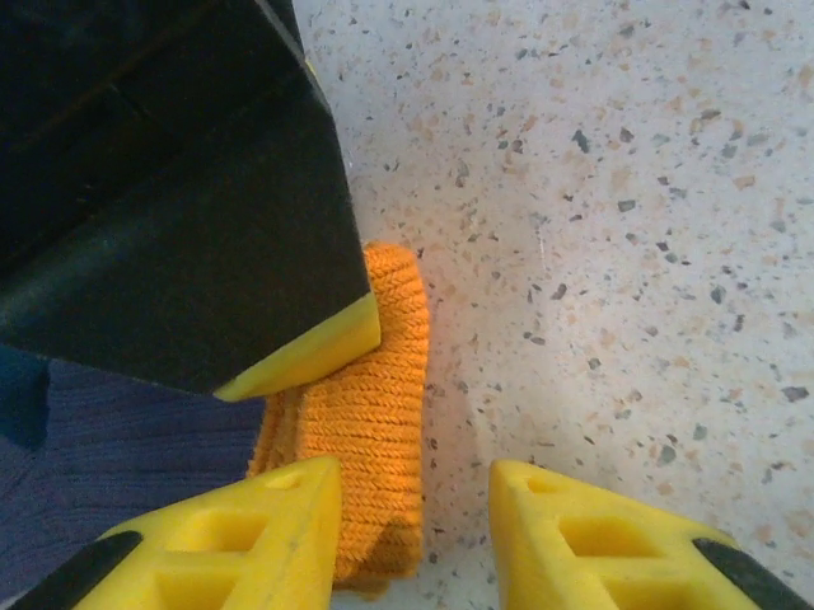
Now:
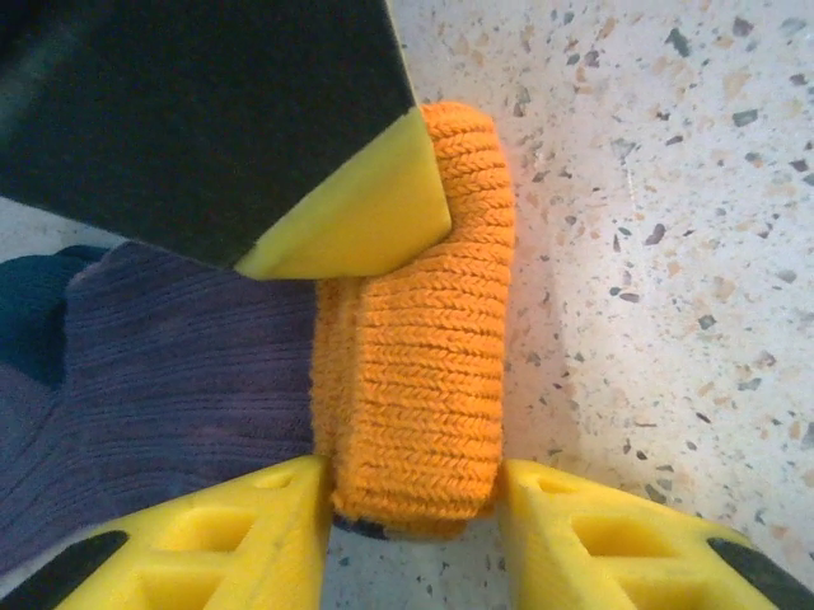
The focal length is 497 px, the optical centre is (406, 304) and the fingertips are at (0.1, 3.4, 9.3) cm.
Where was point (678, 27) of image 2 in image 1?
[581, 129]
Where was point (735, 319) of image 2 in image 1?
[615, 363]
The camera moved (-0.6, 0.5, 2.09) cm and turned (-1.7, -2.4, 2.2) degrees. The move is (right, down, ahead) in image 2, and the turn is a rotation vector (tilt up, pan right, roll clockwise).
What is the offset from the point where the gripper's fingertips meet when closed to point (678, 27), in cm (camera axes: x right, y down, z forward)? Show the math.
Same point in image 1: (581, 129)
Lens distortion: small
Without the rotation = (581, 129) rotated by (1.7, 2.4, -2.2) degrees = (600, 102)
Shift in x = 600 - 678 = -78 px
Pixels from centre = 600 - 406 = 194 px
Depth = (focal length × move right - pixels from centre × move ahead) / shift = (497 × (-0.6) - 194 × 2.09) / (-78) = (-298.2 - 405.46) / (-78) = -703.66 / (-78) = 9.0 cm
Right of the camera = (x - centre x) × depth / focal length = (678 - 406) × 9.0 / 497 = 4.9 cm
Down from the camera = (y - centre y) × depth / focal length = (27 - 304) × 9.0 / 497 = -5.0 cm
From the fingertips = (right, down, depth) - fingertips = (4.9, -5.0, 9.0) - (0.1, 3.4, 9.3) = (4.8, -8.4, -0.3) cm
Would closing now pinch that exact spot? no
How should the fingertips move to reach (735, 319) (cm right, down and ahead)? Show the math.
Same point in image 1: (615, 363)
Lens distortion: small
Without the rotation = (615, 363) rotated by (1.7, 2.4, -2.2) degrees = (641, 340)
Shift in x = 641 - 735 = -94 px
Pixels from centre = 641 - 406 = 235 px
Depth = (focal length × move right - pixels from centre × move ahead) / shift = (497 × (-0.6) - 235 × 2.09) / (-94) = (-298.2 - 491.15) / (-94) = -789.35 / (-94) = 8.4 cm
Right of the camera = (x - centre x) × depth / focal length = (735 - 406) × 8.4 / 497 = 5.6 cm
Down from the camera = (y - centre y) × depth / focal length = (319 - 304) × 8.4 / 497 = 0.3 cm
From the fingertips = (right, down, depth) - fingertips = (5.6, 0.3, 8.4) - (0.1, 3.4, 9.3) = (5.5, -3.1, -0.9) cm
Would closing now pinch that exact spot? no
